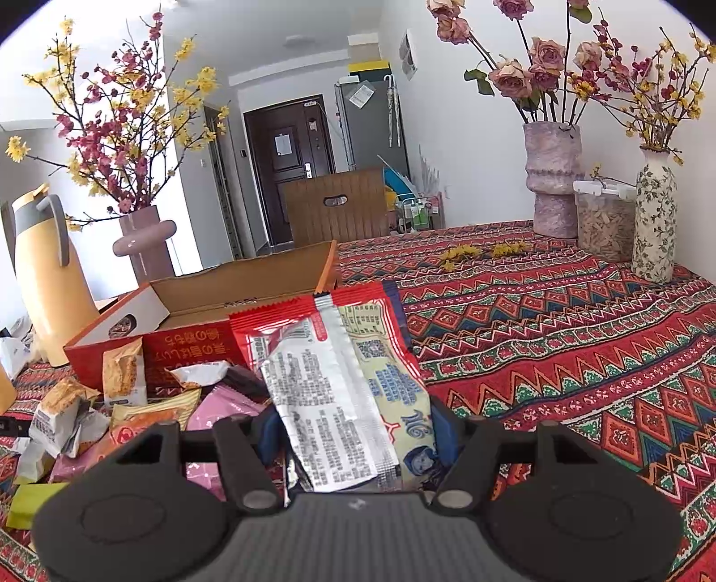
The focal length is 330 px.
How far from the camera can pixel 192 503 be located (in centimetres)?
5.0

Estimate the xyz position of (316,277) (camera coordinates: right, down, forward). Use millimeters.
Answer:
(-61, -66, 477)

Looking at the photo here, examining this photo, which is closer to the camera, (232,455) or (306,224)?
(232,455)

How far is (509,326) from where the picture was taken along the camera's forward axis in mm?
306

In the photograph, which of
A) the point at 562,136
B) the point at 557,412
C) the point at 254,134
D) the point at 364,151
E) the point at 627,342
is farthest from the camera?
the point at 254,134

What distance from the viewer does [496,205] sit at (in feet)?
3.957

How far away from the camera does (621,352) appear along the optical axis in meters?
0.232

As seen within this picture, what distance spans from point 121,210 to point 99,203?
3.003m

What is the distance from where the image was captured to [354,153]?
2.839m

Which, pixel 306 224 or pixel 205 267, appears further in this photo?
pixel 205 267

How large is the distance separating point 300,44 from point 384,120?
1.740 m

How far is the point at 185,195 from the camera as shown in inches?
99.26

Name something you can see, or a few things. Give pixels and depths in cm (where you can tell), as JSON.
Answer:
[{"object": "open red cardboard box", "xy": [251, 291], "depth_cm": 48.4}, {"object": "clear jar", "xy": [604, 224]}]

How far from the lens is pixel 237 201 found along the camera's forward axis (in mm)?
3615

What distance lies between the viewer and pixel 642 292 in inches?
12.13

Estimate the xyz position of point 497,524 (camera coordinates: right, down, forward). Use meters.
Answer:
(0.024, 0.035, 0.046)

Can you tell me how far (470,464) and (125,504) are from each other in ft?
0.241

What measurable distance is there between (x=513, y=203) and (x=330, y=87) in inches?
157.76
